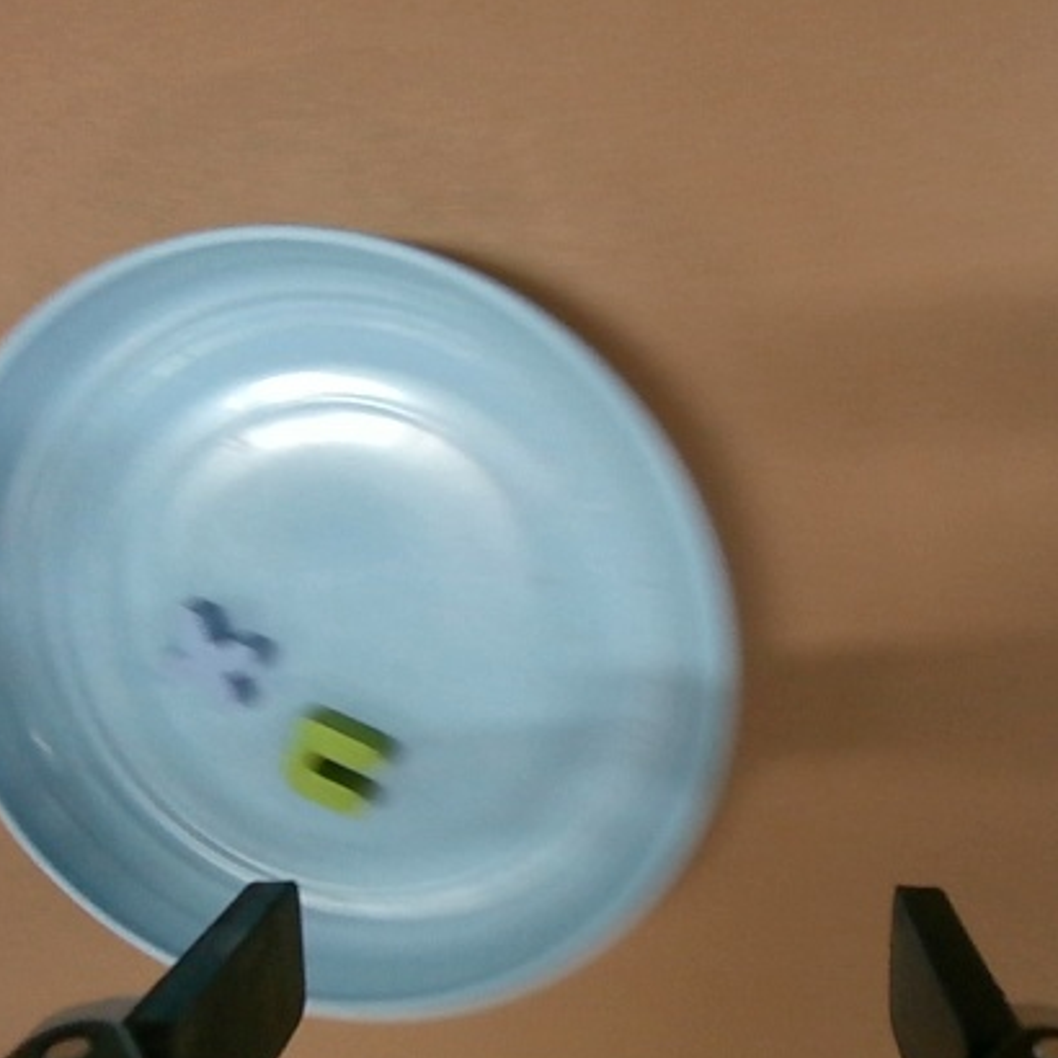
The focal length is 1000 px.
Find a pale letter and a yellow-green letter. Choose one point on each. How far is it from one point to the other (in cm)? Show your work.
Pale letter: at (218, 648), depth ≈ 25.6 cm
Yellow-green letter: at (341, 759), depth ≈ 26.3 cm
Difference across the image ≈ 4.2 cm
Depth difference = 26.3 - 25.6 = 0.7 cm
Total distance = √(difference across the image² + depth difference²) = √(4.2² + 0.7²) = 4.3 cm
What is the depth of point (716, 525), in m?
0.25
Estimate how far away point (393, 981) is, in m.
0.27
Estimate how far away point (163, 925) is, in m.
0.27
